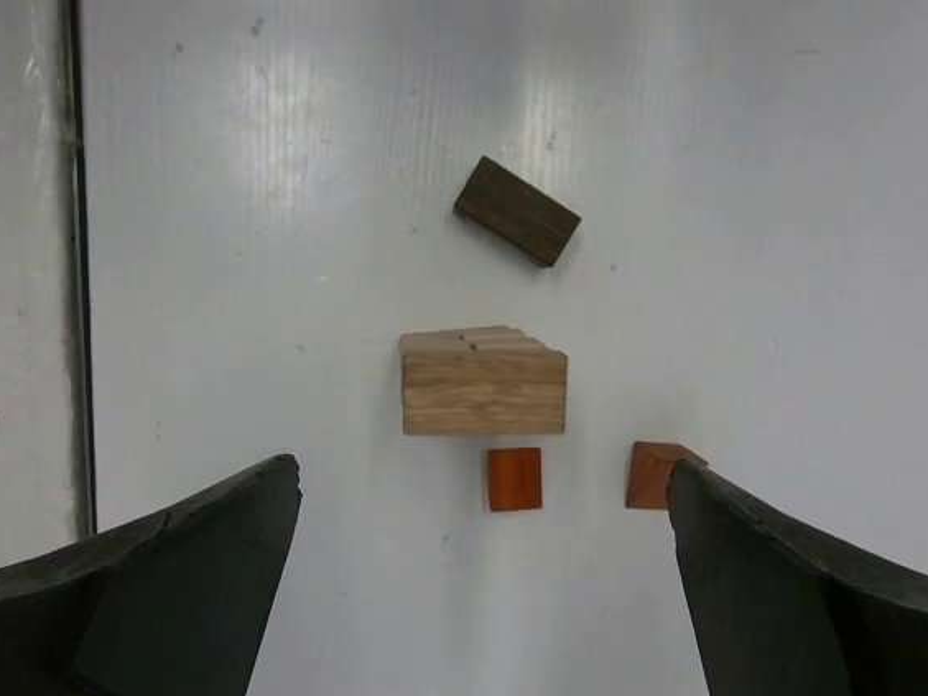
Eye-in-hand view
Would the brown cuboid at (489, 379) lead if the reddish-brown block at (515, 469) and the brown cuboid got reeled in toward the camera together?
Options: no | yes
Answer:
yes
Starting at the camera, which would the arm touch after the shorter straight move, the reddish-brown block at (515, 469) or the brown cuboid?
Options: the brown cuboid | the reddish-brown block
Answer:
the brown cuboid
